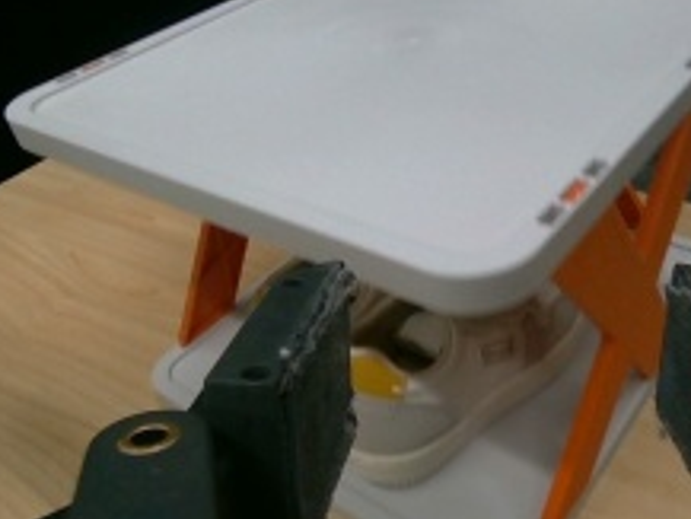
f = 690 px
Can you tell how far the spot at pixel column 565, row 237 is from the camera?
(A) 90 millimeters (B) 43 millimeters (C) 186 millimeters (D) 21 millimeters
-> (C)
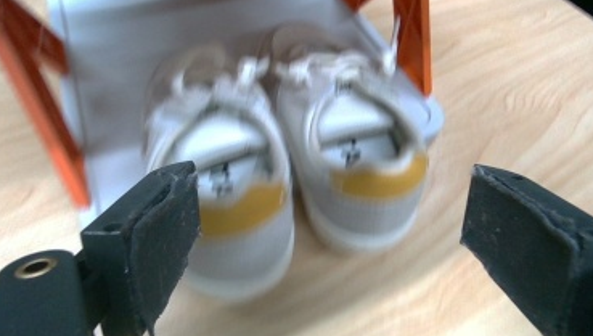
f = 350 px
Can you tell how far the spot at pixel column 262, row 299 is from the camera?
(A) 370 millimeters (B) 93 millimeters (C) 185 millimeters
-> (C)
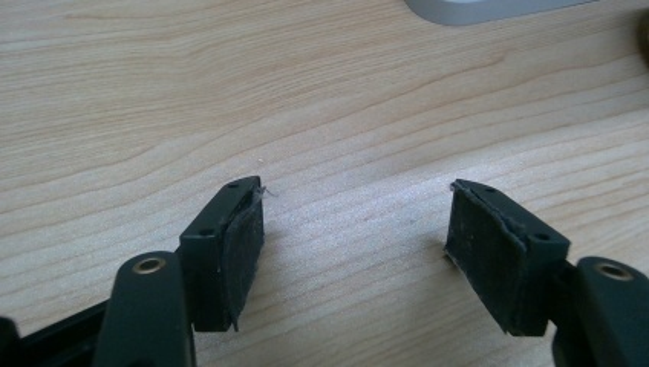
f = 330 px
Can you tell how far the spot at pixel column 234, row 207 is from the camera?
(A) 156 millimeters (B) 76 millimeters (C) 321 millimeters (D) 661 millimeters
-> (B)
